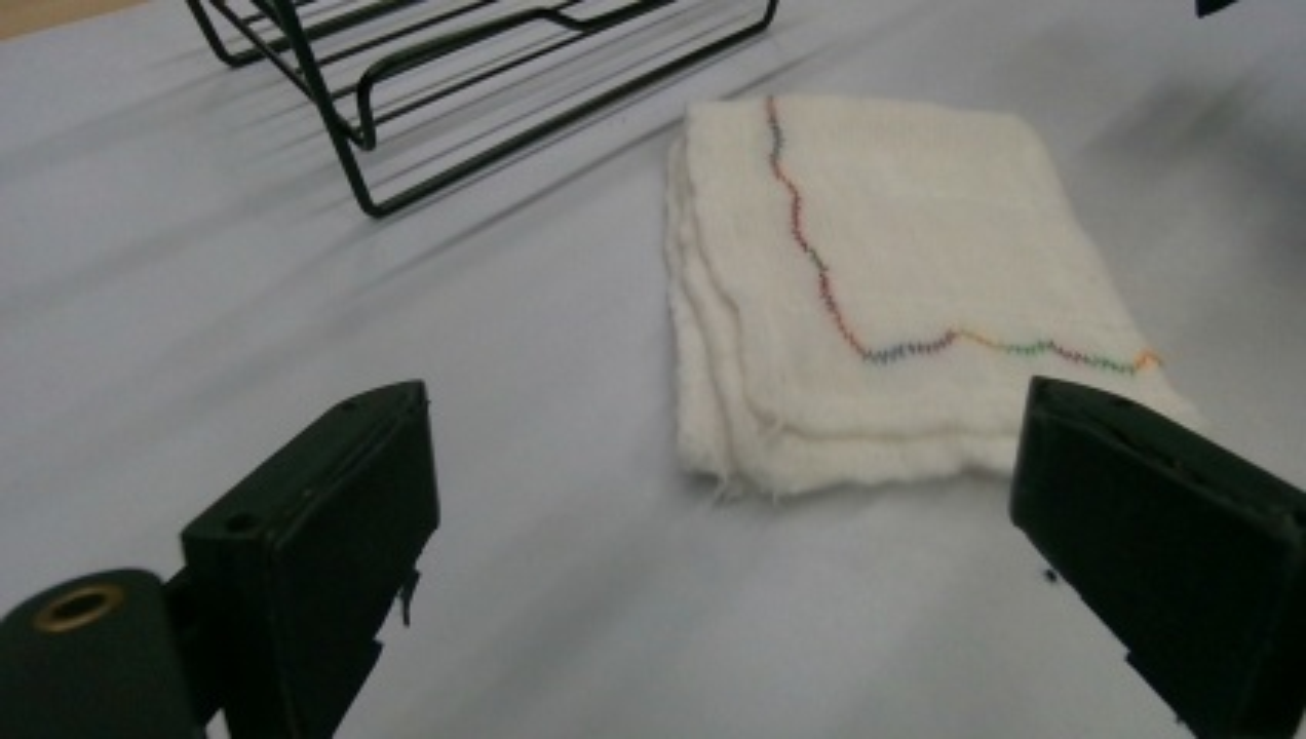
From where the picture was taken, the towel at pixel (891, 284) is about 19.8 cm away.
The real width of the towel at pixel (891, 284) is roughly 13.6 cm.
